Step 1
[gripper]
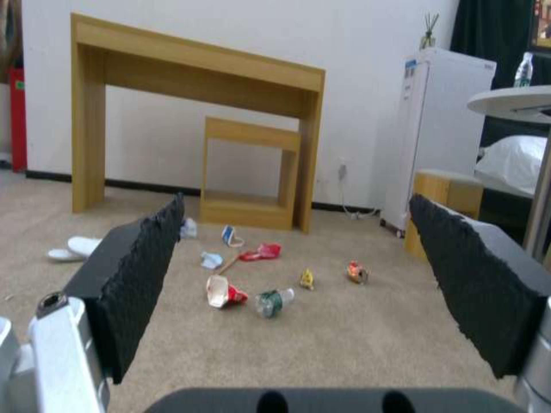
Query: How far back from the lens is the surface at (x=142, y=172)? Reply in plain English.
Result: Measured from the camera, the surface at (x=142, y=172) is 2.10 metres away.
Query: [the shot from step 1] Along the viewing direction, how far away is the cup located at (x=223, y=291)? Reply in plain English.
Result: The cup located at (x=223, y=291) is at a depth of 0.93 metres.
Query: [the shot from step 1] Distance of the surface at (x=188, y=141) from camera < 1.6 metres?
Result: no
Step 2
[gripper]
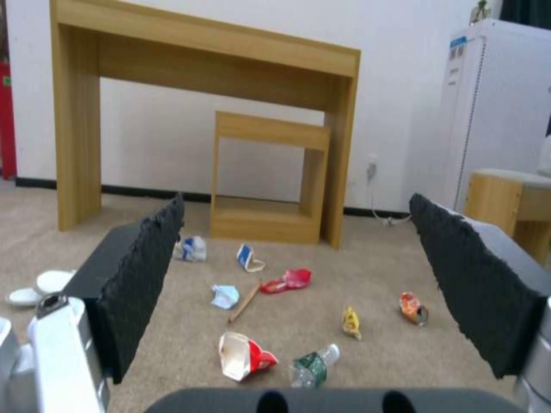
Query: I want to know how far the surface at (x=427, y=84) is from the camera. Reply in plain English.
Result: From where the picture was taken, the surface at (x=427, y=84) is about 2.11 metres away.
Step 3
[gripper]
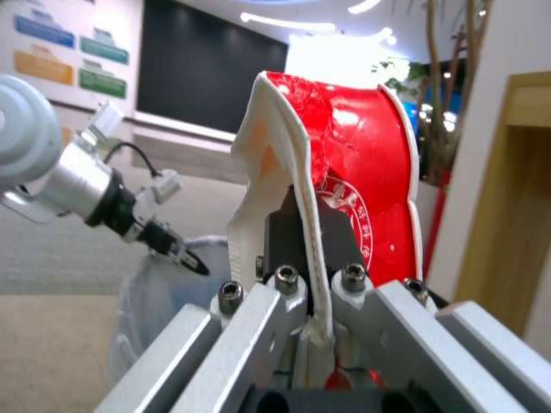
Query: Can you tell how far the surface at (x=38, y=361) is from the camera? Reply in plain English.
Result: The surface at (x=38, y=361) lies at roughly 0.72 metres from the camera.
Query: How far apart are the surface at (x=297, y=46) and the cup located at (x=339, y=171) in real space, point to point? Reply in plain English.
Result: Taking depth into account, the surface at (x=297, y=46) and the cup located at (x=339, y=171) are 6.03 metres apart.
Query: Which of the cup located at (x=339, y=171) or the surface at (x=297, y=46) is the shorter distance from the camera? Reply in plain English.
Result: Comparing how far the cup located at (x=339, y=171) and the surface at (x=297, y=46) are from the camera, the nearer is the cup located at (x=339, y=171).
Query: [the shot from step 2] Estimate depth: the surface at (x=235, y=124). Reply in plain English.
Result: The depth of the surface at (x=235, y=124) is 1.33 metres.
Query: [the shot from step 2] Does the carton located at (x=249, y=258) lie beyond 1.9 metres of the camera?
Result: no
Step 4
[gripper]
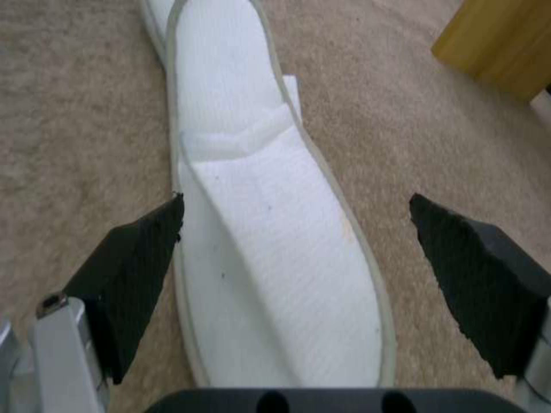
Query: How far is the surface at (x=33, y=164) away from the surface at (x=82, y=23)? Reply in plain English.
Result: The distance from the surface at (x=33, y=164) to the surface at (x=82, y=23) is 0.11 metres.
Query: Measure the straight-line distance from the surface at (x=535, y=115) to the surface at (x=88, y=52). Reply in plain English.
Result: The real-world distance between the surface at (x=535, y=115) and the surface at (x=88, y=52) is approximately 0.78 metres.
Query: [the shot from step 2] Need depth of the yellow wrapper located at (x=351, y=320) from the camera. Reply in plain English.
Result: Along the camera's viewing axis, the yellow wrapper located at (x=351, y=320) is 0.88 metres out.
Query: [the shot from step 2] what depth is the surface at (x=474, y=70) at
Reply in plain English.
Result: The scene depth at the surface at (x=474, y=70) is 1.55 metres.
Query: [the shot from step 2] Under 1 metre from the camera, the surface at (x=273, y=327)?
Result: yes
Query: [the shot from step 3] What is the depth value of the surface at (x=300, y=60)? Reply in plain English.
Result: The scene depth at the surface at (x=300, y=60) is 5.71 metres.
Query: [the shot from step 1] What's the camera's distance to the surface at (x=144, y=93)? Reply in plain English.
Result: The surface at (x=144, y=93) sits 2.04 metres from the camera.
